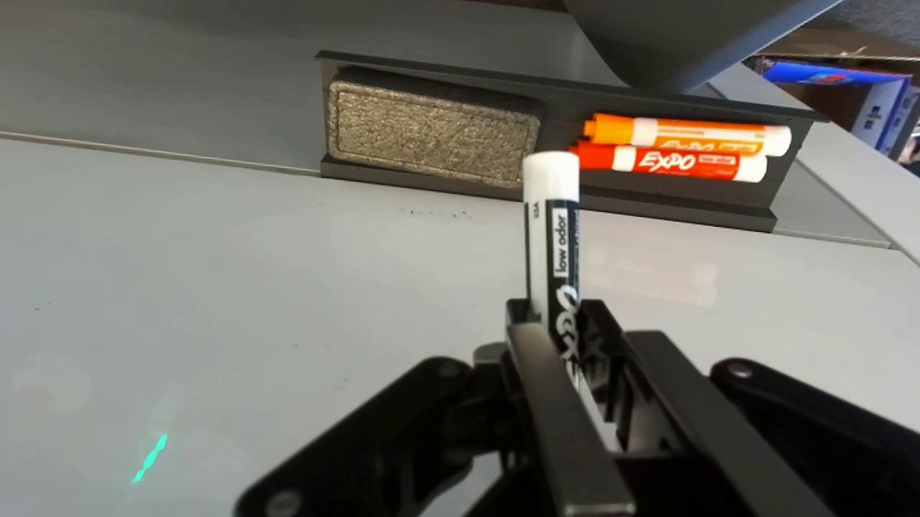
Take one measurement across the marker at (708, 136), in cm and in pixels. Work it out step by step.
True size ≈ 12.4 cm
Edge pixels: (584, 128), (790, 142)
Size in pixels = √((790 - 584)² + (142 - 128)²) = 206 px
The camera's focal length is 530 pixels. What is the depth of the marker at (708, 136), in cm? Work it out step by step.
Distance from the camera = focal length × true size / size in pixels = 530 × 12.4 / 206 = 31.9 cm
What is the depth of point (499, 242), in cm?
31.1
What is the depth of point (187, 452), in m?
0.178
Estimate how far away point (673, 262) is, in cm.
31.4
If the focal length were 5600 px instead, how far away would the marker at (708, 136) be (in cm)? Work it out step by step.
Distance from the camera = focal length × true size / size in pixels = 5600 × 12.4 / 206 = 337.1 cm
